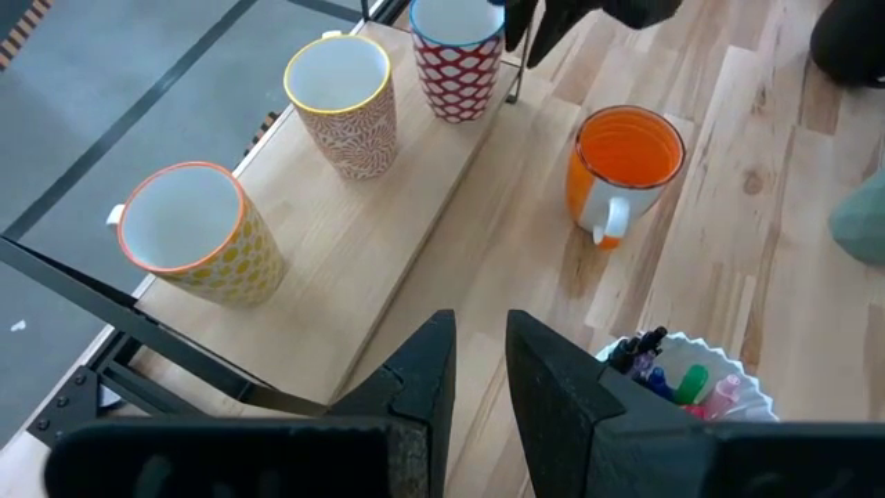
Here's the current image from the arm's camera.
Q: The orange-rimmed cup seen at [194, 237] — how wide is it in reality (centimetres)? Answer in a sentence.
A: The orange-rimmed cup seen at [194, 237] has a width of 8.1 centimetres.
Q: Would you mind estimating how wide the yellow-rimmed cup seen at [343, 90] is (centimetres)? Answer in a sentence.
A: A grasp on the yellow-rimmed cup seen at [343, 90] requires a jaw opening of about 7.8 centimetres.
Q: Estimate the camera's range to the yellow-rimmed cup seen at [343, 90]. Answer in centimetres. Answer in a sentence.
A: The depth of the yellow-rimmed cup seen at [343, 90] is 39.2 centimetres.
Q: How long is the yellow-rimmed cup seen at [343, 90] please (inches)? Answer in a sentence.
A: In real life, the yellow-rimmed cup seen at [343, 90] is about 4.7 inches long.
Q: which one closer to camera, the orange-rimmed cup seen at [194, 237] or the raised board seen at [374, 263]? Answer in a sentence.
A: In this photo, of the orange-rimmed cup seen at [194, 237] and the raised board seen at [374, 263], the one closer to the camera is the orange-rimmed cup.
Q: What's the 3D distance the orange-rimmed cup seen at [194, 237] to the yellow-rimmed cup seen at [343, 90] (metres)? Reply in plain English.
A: Straight-line distance, the orange-rimmed cup seen at [194, 237] to the yellow-rimmed cup seen at [343, 90]: 0.175 metres.
